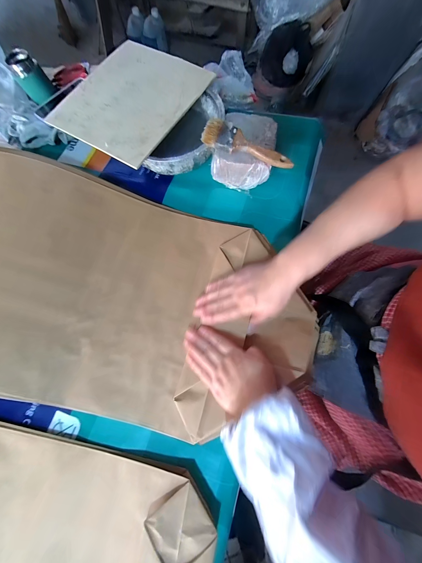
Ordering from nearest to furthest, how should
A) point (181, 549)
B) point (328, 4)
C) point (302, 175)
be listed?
1. point (181, 549)
2. point (302, 175)
3. point (328, 4)

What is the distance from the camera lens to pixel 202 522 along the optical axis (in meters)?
0.278

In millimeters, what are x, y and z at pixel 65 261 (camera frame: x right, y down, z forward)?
(-243, -33, 347)

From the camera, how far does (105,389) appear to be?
0.311m

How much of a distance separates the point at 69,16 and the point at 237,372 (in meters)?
2.941

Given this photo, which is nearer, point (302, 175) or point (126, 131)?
point (126, 131)

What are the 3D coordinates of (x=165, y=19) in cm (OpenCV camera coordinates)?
(-33.5, -194.3, 150.5)

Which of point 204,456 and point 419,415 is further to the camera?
point 204,456

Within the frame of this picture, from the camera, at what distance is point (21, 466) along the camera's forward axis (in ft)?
1.055

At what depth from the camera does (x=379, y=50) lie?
86.7cm

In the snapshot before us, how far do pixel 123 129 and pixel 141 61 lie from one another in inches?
7.29

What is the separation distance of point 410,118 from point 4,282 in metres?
1.599

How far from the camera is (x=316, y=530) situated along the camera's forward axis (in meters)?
0.179

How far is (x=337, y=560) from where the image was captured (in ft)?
0.556

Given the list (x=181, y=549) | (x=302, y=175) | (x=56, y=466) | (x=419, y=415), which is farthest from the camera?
(x=302, y=175)

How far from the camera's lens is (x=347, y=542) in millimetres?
180

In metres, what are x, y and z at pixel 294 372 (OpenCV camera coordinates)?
(0.116, 0.126, 0.281)

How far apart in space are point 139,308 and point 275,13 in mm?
1958

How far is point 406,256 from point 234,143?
1.277ft

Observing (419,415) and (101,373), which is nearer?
(419,415)

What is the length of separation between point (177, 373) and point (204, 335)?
75 mm

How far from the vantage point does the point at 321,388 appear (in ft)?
1.073

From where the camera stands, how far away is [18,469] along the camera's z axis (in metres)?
0.321
